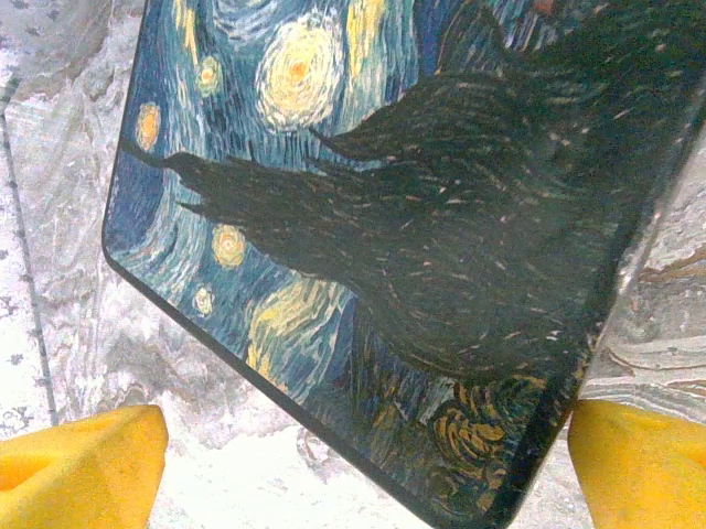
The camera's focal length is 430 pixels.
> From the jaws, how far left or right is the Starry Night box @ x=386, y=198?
0.005 m to the right
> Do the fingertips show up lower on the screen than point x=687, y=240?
yes
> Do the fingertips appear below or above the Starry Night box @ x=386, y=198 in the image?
below
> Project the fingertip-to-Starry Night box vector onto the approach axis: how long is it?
0.028 m
